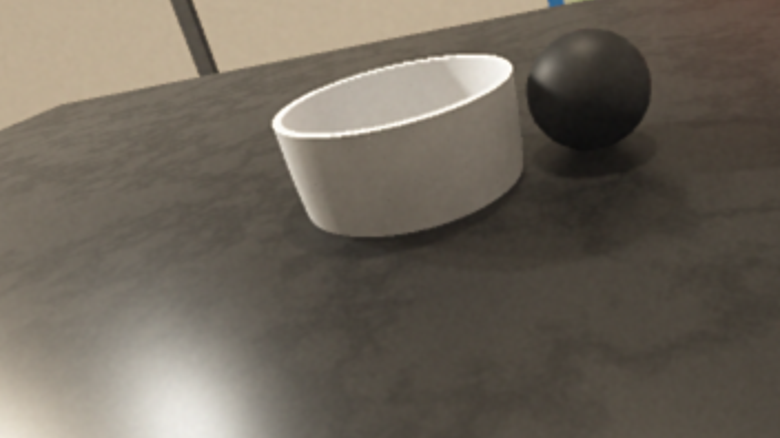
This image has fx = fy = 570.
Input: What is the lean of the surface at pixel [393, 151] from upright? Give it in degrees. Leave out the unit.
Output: 1
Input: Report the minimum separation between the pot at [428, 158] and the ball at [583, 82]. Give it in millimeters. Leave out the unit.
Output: 6
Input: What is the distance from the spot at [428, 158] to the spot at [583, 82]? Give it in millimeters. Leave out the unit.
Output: 88
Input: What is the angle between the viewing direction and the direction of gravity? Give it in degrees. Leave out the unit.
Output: 64
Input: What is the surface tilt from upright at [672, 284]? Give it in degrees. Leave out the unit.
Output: 90
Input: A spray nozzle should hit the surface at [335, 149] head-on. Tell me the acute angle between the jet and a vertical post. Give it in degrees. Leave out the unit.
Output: 90
